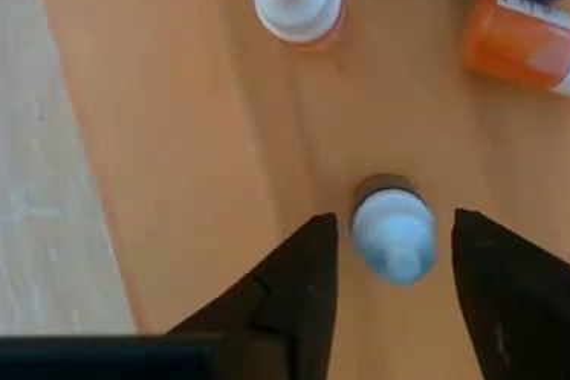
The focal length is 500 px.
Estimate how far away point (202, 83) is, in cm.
12.6
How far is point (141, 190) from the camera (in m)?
0.129
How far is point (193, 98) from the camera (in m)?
0.126
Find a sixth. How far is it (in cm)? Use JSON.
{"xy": [390, 229], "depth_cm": 9.4}
